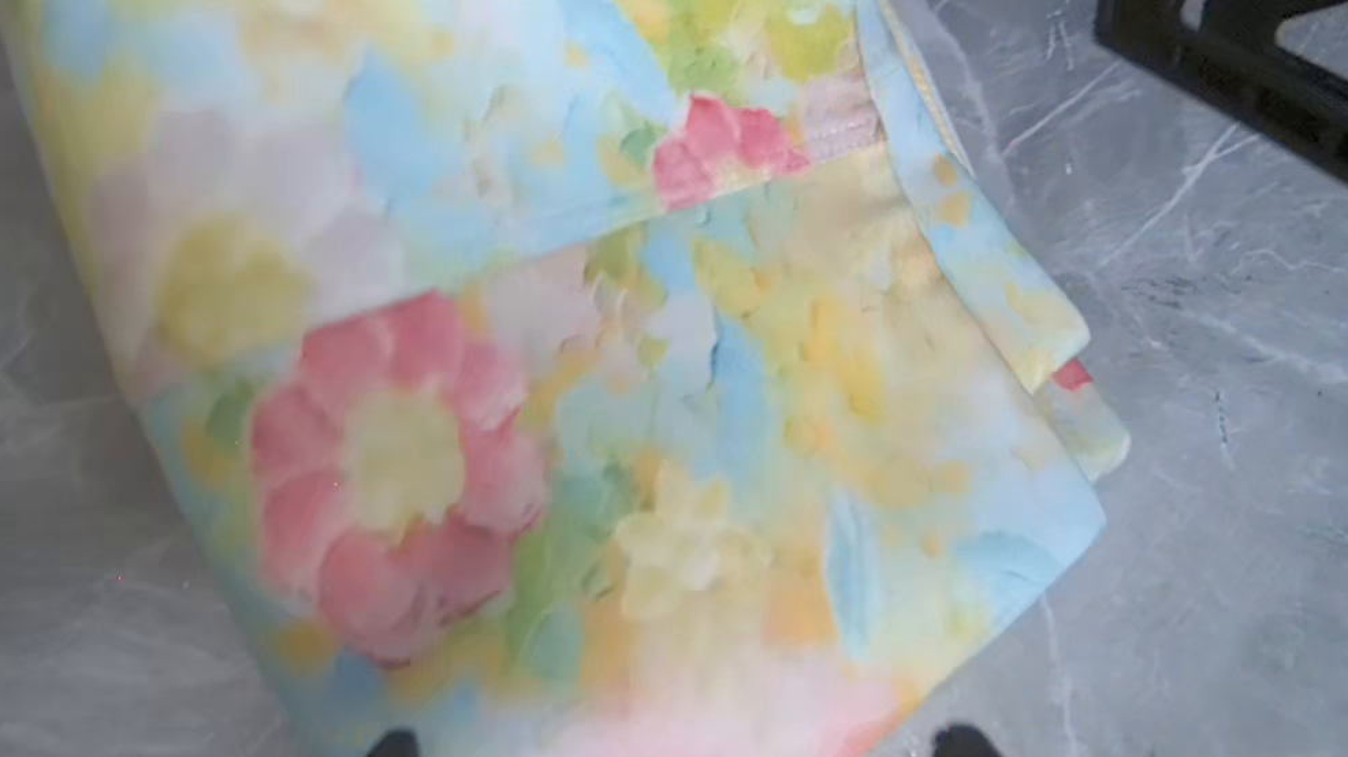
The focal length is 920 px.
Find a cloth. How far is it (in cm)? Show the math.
Pixel: (594, 345)
Edge pixels: (122, 383), (929, 87)
Apparent size = √((929 - 122)² + (383 - 87)²) = 860 px
Physical size ≈ 17.6 cm
Depth = focal length × physical size / apparent size = 920 × 17.6 / 860 = 18.8 cm
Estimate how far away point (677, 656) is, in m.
0.158
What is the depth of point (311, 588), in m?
0.148
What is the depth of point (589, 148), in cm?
17.8
